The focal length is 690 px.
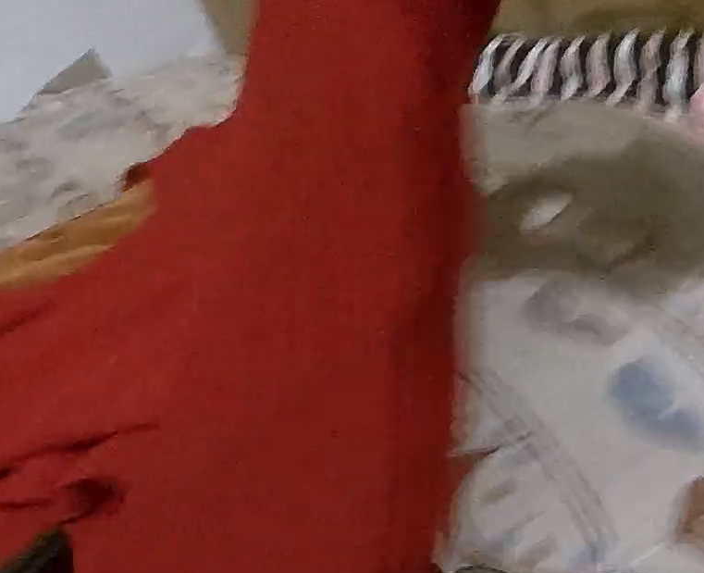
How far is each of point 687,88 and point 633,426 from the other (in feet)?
1.24

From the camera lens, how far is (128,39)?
152.2cm

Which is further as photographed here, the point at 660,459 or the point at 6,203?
the point at 6,203

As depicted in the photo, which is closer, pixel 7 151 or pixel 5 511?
pixel 5 511

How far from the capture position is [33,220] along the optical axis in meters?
0.57

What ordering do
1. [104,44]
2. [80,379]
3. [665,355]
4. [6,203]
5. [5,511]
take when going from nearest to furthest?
[665,355] < [5,511] < [80,379] < [6,203] < [104,44]

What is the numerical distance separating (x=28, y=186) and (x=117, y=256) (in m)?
0.27

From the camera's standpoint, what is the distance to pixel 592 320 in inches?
9.42

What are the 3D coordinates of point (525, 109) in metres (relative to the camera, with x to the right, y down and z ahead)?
(0.129, -0.129, 0.478)

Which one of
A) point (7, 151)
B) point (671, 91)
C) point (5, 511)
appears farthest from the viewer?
point (7, 151)

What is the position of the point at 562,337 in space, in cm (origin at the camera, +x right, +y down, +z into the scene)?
(7.5, 1.6, 23.5)

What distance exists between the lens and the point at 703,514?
6.37 inches

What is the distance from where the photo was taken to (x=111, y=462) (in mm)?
245

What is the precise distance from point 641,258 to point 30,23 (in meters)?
1.52

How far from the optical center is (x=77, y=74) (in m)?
1.25

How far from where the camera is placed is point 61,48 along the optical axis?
1.44 metres

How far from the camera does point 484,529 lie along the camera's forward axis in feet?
0.59

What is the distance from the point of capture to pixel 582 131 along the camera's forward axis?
388 mm

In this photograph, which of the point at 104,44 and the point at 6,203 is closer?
the point at 6,203

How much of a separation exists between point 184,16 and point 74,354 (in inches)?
57.83

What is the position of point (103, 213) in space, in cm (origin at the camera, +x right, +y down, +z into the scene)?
(-19.8, -6.2, 52.7)

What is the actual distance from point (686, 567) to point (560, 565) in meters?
0.04

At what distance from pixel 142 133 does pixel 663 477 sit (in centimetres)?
61.0
